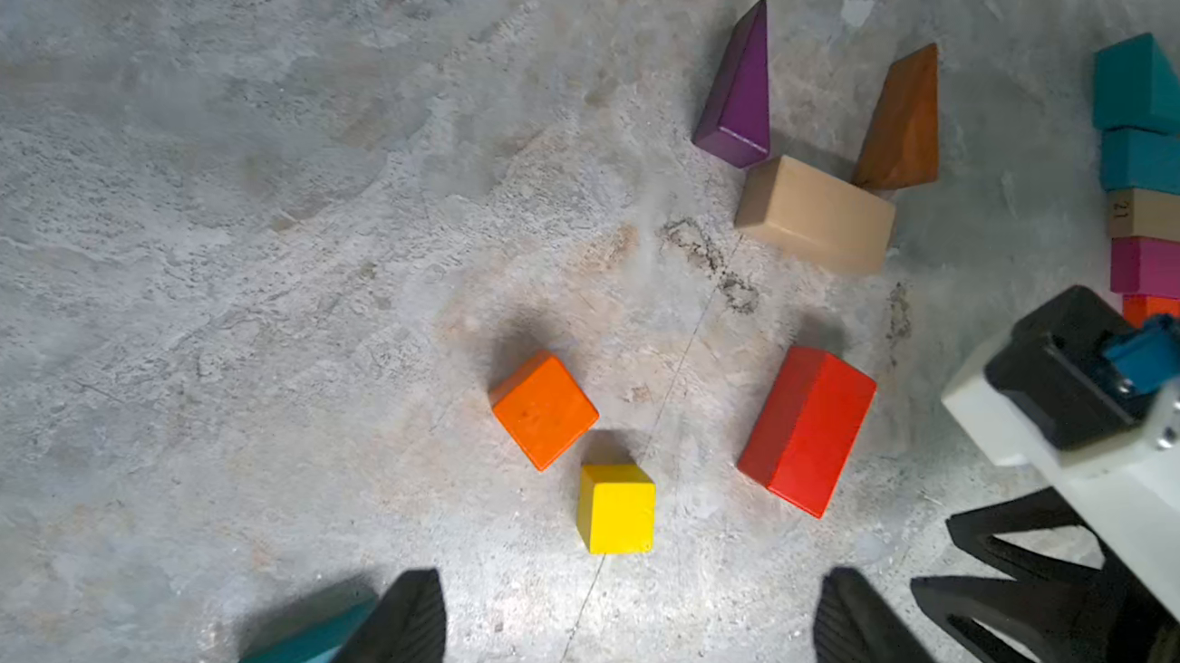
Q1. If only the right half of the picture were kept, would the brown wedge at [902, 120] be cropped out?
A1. no

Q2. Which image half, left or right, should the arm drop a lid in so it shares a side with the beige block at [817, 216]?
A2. right

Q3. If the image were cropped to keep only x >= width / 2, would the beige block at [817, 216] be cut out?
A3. no

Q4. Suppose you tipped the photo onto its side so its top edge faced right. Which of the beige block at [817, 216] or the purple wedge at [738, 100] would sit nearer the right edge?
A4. the purple wedge

